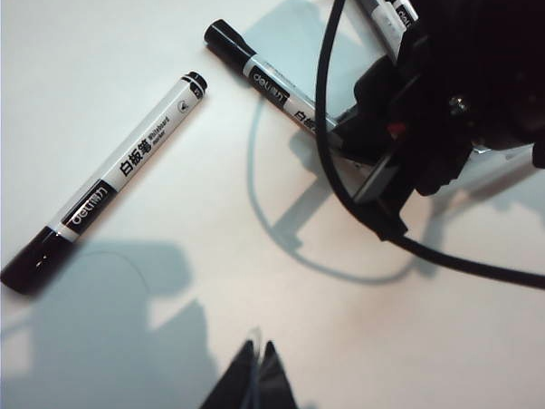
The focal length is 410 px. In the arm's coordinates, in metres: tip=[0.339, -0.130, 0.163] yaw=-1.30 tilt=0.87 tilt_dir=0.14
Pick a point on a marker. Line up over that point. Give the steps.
Marker: at (45, 253)
Spot straight below the gripper: (239, 350)
Offset right in the image ≈ -0.095 m
Offset up in the image ≈ 0.042 m
Image right, in the arm's axes = (cos(yaw), sin(yaw)) = (cos(-1.30), sin(-1.30)) = (0.267, -0.964)
Image up, in the arm's axes = (-sin(yaw), cos(yaw)) = (0.964, 0.267)
Move = offset right × image right + offset up × image up = -0.095 × (0.267, -0.964) + 0.042 × (0.964, 0.267) = (0.015, 0.103) m
Goal = tip + move = (0.339, -0.130) + (0.015, 0.103) = (0.354, -0.027) m
Distance to move = √(0.015² + 0.103²) = 0.104 m
Lined up before the move (within 0.02 m)? 0.104 ≥ 0.02, so no
